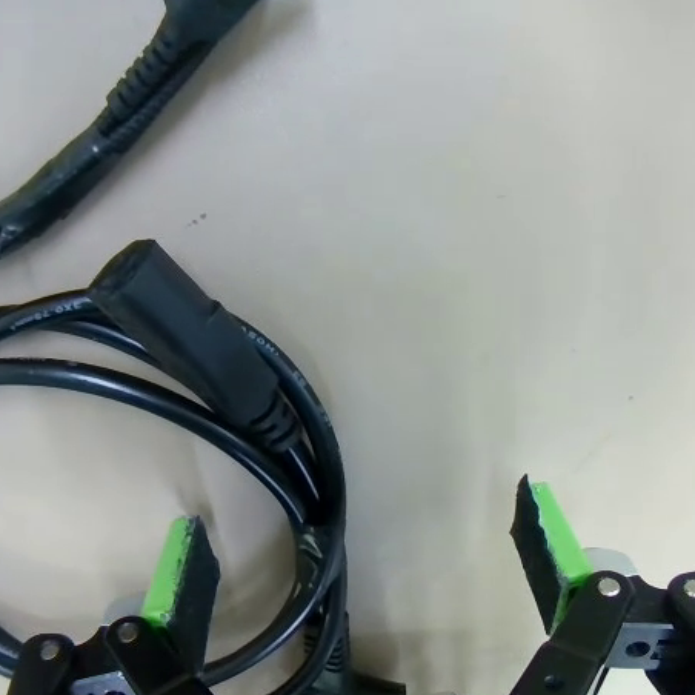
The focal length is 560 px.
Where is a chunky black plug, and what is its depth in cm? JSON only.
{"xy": [145, 291], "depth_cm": 9.9}
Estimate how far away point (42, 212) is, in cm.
11.0
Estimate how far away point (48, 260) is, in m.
0.124
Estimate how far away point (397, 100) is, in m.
0.126
